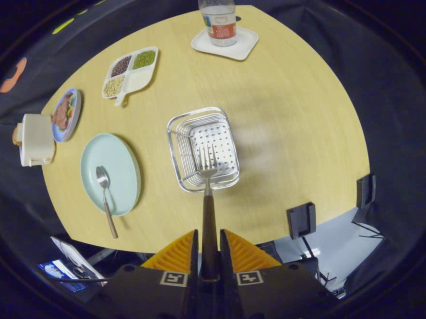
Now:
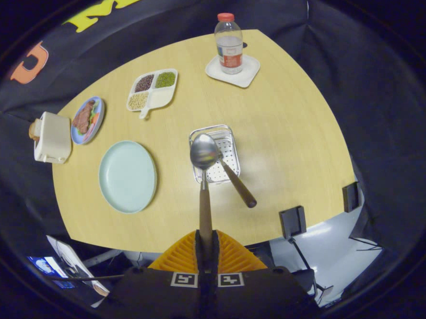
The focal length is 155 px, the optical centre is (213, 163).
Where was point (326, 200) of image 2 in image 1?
[338, 195]
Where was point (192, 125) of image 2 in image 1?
[177, 108]
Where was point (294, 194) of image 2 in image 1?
[303, 188]
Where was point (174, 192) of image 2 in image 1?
[162, 190]
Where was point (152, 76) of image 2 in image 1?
[129, 58]
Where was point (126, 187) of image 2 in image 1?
[110, 186]
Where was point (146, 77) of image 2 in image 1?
[122, 59]
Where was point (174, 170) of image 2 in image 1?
[159, 164]
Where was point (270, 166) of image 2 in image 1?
[276, 156]
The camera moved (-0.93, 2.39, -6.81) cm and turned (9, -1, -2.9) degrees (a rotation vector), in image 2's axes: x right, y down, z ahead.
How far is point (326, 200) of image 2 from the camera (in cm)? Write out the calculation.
Same point in image 1: (338, 195)
Lens distortion: too large to triangulate
Depth by eye ≈ 28.3 cm
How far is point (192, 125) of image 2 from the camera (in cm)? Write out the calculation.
Same point in image 1: (177, 108)
Lens distortion: too large to triangulate
Depth by eye ≈ 36.2 cm
